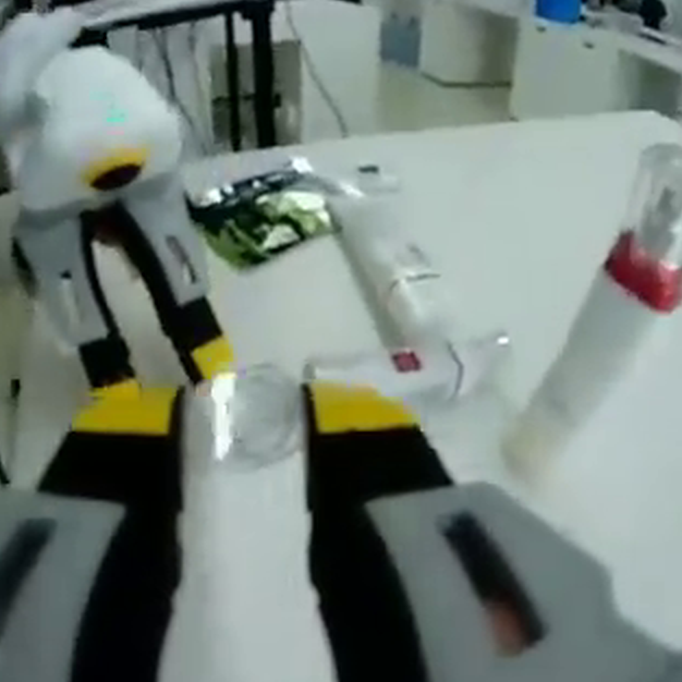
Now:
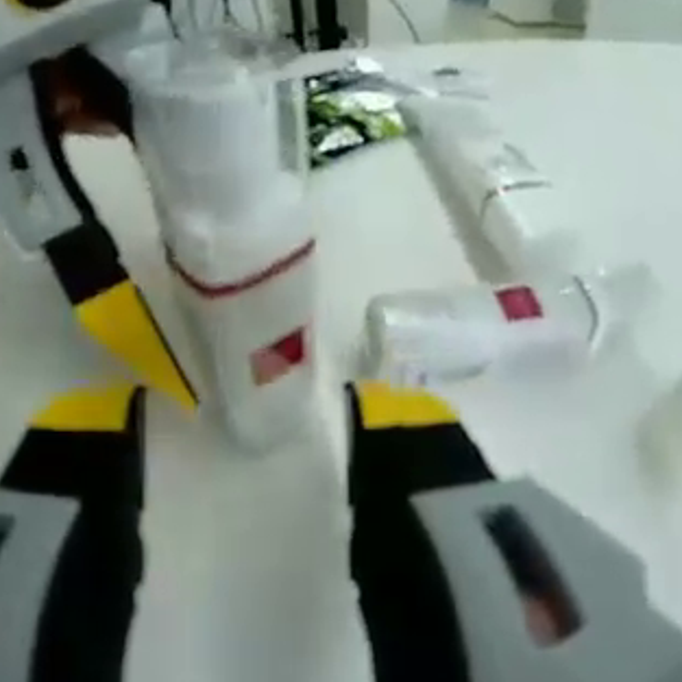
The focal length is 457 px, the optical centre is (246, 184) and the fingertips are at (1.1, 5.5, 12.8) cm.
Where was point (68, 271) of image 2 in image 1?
[92, 365]
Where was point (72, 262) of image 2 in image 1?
[96, 361]
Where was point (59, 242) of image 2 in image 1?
[91, 346]
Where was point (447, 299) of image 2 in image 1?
[356, 360]
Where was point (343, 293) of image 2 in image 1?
[280, 358]
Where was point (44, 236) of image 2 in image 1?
[81, 339]
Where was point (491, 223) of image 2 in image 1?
[393, 304]
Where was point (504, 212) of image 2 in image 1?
[403, 297]
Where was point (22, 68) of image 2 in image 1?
[75, 214]
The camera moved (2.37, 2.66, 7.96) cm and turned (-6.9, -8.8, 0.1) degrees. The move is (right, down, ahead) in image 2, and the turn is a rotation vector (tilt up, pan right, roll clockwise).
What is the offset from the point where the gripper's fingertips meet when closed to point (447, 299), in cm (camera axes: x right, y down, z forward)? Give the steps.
In image 1: (356, 360)
Lens distortion: too large to triangulate
Estimated depth ≈ 13.8 cm
Right of the camera ≈ 6.7 cm
Down from the camera ≈ 3.8 cm
Offset = (right, down, depth) - fingertips = (6.7, 3.8, 13.8) - (1.1, 5.5, 12.8) = (5.6, -1.7, 1.0) cm
Would closing now pinch that exact spot? no
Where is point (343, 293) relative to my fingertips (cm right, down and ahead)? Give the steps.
In image 1: (280, 358)
Lens distortion: too large to triangulate
Estimated depth ≈ 18.6 cm
Right of the camera ≈ 4.1 cm
Down from the camera ≈ 4.6 cm
Offset = (right, down, depth) - fingertips = (4.1, 4.6, 18.6) - (1.1, 5.5, 12.8) = (3.0, -0.9, 5.8) cm
Would closing now pinch that exact spot? no
